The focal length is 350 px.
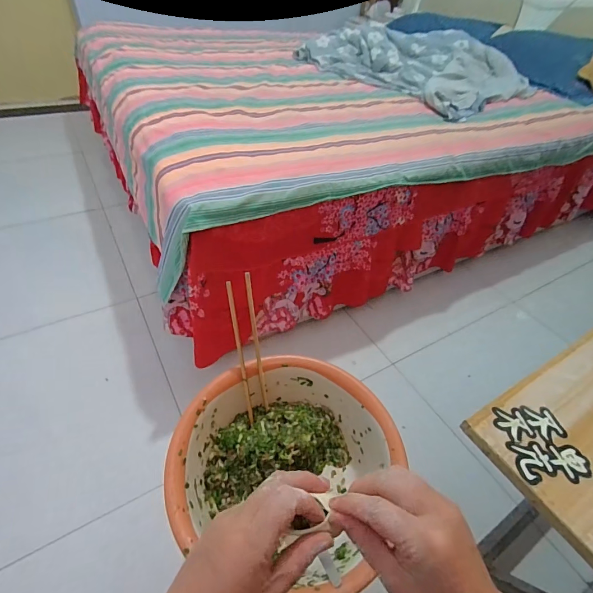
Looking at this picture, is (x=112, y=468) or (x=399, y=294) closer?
(x=112, y=468)

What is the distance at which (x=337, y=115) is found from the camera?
1.06m

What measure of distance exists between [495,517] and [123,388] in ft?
2.97

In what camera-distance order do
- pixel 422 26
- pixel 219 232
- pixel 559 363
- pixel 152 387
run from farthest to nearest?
pixel 422 26
pixel 152 387
pixel 219 232
pixel 559 363

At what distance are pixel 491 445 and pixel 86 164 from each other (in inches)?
78.81

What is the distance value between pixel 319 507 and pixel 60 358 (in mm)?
940

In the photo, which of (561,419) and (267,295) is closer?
(561,419)

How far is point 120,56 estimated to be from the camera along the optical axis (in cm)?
130.0

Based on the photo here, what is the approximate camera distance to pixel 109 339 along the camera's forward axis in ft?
3.27

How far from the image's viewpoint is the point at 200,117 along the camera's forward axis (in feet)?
3.09

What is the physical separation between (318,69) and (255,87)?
42.4 centimetres

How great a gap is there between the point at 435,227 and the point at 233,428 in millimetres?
893

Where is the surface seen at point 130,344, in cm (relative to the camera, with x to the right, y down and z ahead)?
(-47.8, 13.8, 100.4)

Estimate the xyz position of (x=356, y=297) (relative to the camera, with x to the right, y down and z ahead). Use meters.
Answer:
(0.189, 0.004, 1.095)

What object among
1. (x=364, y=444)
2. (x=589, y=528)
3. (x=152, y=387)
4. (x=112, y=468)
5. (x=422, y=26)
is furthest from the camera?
(x=422, y=26)

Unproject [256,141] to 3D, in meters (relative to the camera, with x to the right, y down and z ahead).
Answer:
(-0.099, -0.383, 0.862)

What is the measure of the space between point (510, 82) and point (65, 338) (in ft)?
6.83

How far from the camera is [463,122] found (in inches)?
45.59

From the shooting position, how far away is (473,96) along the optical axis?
1256 mm

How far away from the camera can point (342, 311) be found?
116.5 centimetres

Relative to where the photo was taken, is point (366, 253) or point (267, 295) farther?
point (366, 253)

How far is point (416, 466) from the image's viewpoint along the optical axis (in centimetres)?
85.3

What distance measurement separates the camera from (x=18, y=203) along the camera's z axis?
4.650 ft
